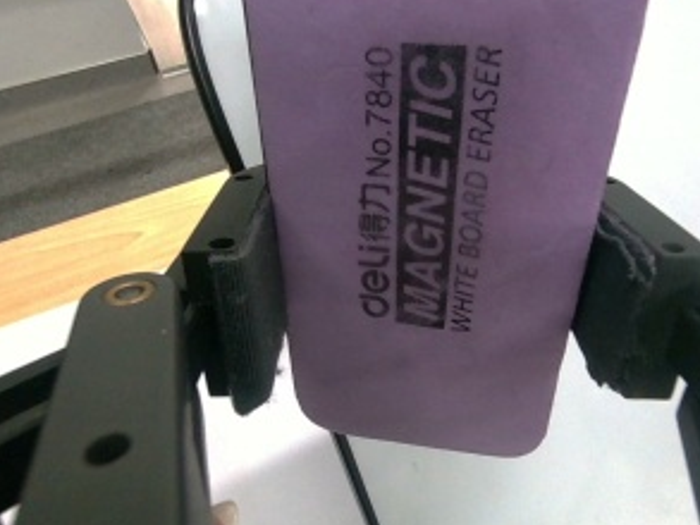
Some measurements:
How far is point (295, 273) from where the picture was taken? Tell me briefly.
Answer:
Roughly 101 millimetres from the viewpoint.
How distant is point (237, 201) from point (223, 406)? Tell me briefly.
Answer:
About 240 millimetres apart.
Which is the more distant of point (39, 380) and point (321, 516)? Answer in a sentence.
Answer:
Point (321, 516) lies farther out.
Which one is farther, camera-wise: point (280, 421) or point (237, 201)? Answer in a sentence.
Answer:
Point (280, 421) is the more distant one.
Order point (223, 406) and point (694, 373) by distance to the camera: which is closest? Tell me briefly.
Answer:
Point (694, 373), I think.
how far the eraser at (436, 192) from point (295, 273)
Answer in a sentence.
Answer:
I get 32 millimetres.
